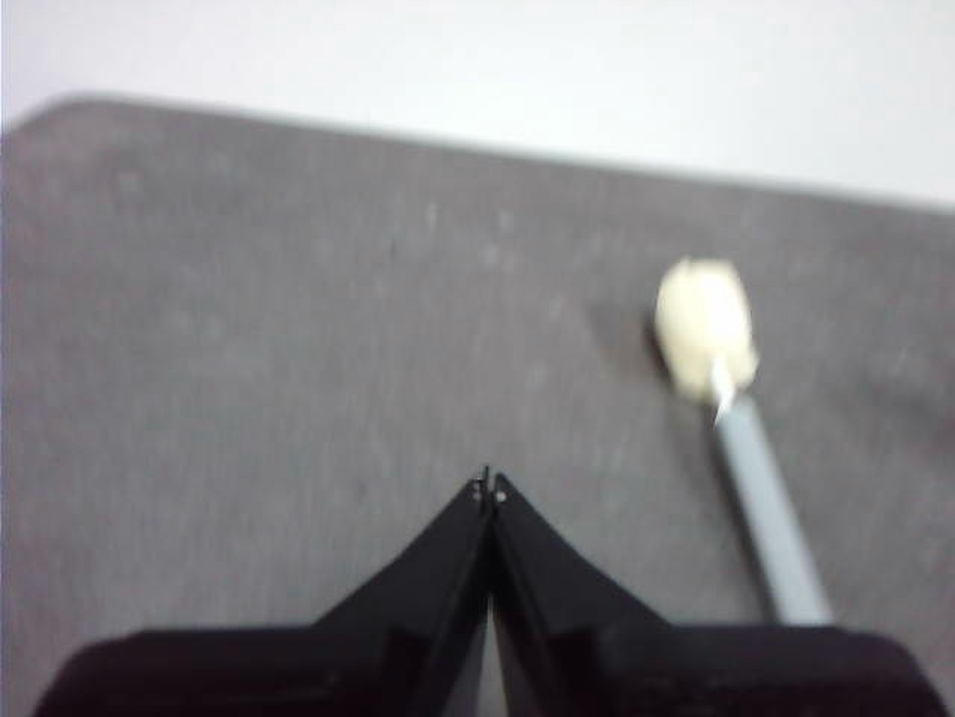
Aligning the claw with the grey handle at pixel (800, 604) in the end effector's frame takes 12.3 cm to the right and 11.6 cm down.
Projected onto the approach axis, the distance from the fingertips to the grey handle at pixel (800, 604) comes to 11.6 cm.
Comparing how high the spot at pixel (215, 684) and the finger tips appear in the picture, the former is lower.
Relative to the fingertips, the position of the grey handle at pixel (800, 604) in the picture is lower.
